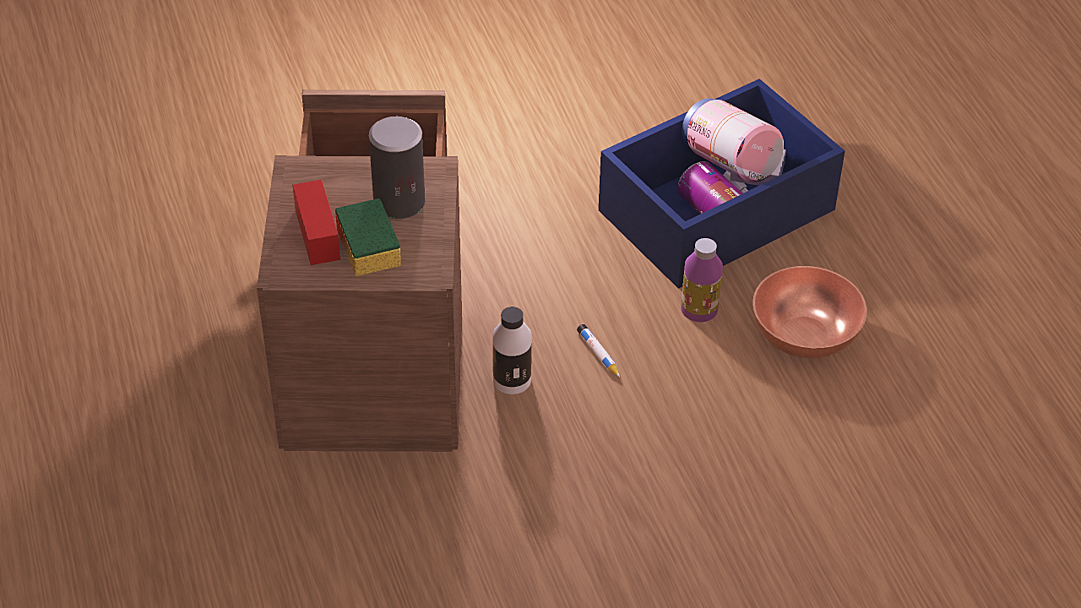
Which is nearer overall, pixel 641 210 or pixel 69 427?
pixel 69 427

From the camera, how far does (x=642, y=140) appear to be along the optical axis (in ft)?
9.280

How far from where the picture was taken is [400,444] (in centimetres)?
255.1

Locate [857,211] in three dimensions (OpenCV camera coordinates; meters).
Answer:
(0.482, -0.141, 2.897)

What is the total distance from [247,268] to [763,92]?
82.3 cm

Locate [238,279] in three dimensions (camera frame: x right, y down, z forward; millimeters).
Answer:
(-441, -36, 2783)

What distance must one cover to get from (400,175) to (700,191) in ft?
2.055

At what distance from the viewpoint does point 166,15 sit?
3.210m

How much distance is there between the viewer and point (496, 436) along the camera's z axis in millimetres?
2582

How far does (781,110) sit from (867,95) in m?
0.261

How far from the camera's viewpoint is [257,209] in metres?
2.886

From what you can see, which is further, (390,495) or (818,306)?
(818,306)

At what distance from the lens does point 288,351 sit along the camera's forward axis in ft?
7.931

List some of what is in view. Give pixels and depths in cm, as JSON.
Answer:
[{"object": "sponge", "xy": [367, 236], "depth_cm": 235.0}, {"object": "jar", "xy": [733, 139], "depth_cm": 276.2}]

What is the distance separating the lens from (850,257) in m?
2.828

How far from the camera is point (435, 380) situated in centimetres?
245.8

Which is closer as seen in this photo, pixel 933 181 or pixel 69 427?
pixel 69 427

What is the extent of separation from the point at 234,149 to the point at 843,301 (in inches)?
38.39
